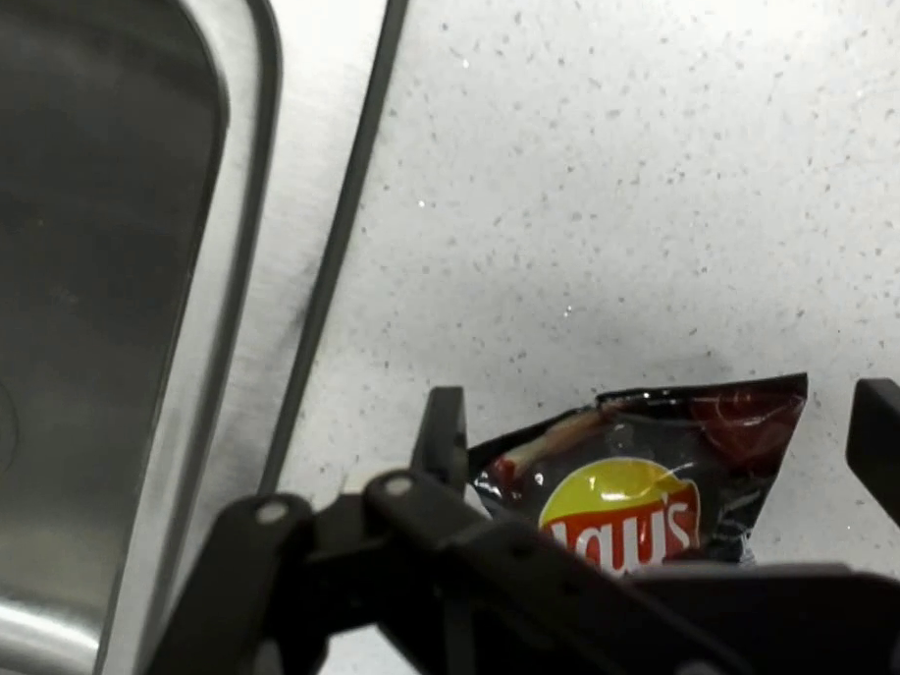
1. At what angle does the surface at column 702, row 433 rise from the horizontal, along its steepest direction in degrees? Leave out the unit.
44
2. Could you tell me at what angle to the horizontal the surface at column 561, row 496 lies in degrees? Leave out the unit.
48
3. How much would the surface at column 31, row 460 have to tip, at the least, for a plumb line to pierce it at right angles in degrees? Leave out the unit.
5
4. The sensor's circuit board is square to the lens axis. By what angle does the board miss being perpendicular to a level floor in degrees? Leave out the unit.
71
